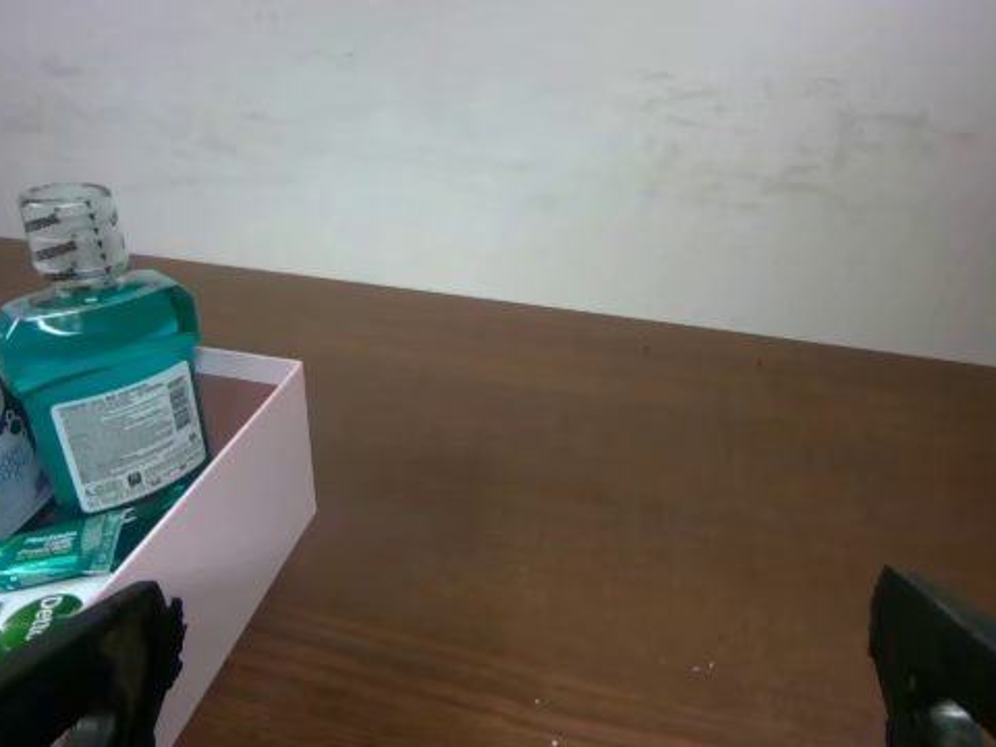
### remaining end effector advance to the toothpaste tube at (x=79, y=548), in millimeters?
About 150 mm

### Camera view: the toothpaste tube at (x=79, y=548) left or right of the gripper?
Left

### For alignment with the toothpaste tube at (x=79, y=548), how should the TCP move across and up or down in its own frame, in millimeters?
Left by 175 mm and down by 112 mm

